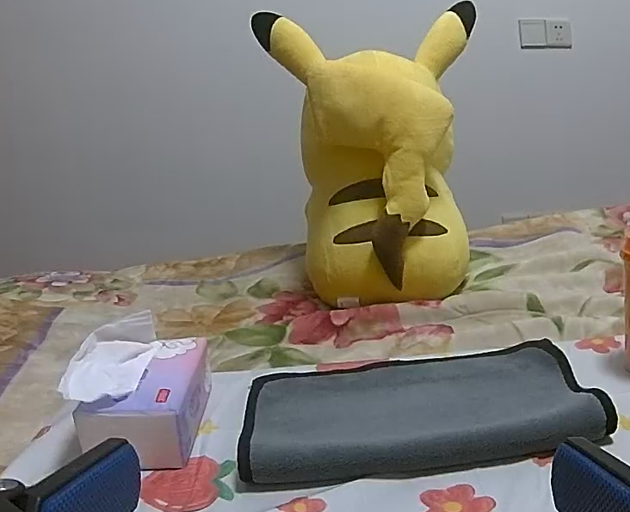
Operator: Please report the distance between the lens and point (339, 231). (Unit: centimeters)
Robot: 88.1
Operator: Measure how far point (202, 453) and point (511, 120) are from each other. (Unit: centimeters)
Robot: 162.1
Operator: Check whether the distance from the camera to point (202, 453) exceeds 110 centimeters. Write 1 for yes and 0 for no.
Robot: 0
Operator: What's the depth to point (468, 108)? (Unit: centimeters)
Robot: 185.4
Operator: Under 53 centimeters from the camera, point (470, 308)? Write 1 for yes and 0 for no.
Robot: 0
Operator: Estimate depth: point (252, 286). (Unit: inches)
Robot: 40.3
